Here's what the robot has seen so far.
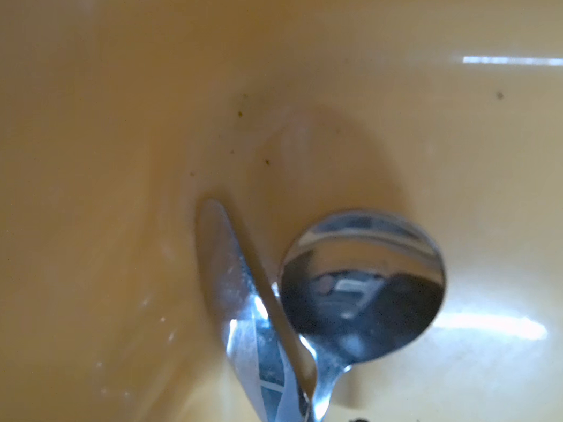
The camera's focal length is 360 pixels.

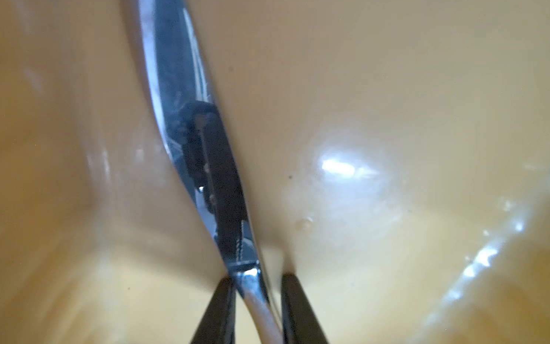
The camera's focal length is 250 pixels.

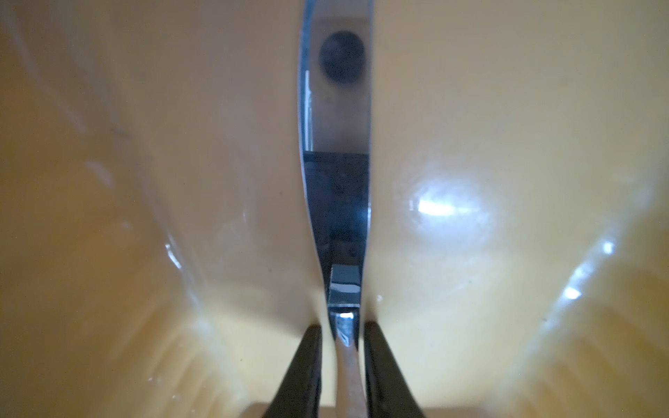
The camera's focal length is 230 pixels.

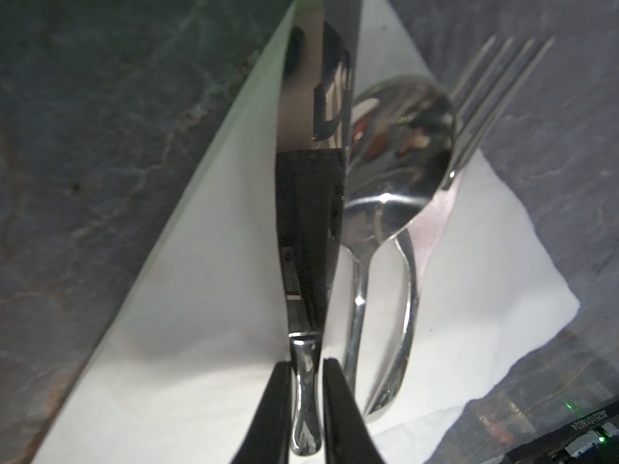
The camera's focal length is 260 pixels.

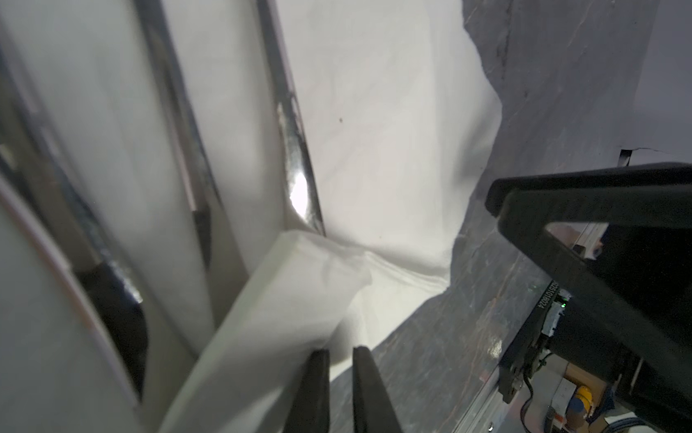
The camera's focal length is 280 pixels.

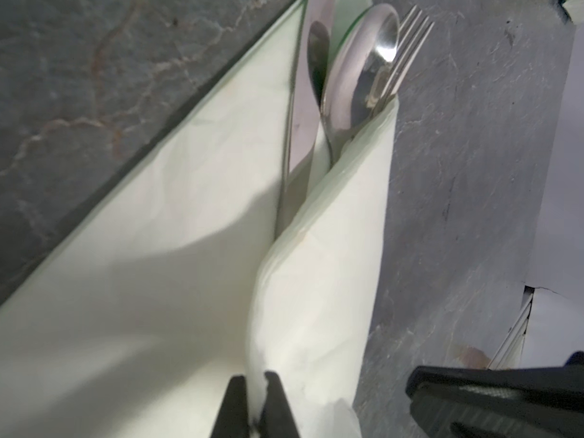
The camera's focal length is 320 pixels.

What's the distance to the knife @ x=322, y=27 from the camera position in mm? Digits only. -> 115
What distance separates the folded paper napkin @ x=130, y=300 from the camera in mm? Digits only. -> 81
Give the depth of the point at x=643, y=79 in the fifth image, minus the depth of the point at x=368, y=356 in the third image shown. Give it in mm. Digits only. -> 284
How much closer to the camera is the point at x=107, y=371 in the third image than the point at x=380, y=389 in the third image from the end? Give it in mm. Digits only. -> 68
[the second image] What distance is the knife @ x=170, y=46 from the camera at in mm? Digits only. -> 50
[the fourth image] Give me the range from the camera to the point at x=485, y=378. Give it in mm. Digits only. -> 160
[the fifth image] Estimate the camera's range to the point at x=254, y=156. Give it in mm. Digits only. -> 62
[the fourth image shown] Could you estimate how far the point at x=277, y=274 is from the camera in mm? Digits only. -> 80
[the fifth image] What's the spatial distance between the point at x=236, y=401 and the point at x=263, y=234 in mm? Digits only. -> 43
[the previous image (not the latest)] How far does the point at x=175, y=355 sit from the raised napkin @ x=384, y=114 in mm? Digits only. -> 81
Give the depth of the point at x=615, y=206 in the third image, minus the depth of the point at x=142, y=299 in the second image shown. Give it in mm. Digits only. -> -34
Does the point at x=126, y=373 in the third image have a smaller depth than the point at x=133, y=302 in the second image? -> yes
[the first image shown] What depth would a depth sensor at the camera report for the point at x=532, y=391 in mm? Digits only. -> 87
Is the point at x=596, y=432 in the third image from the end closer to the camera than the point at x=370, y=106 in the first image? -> no
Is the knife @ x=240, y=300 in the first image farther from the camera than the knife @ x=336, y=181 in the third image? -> yes
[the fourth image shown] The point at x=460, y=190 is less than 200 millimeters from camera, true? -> yes
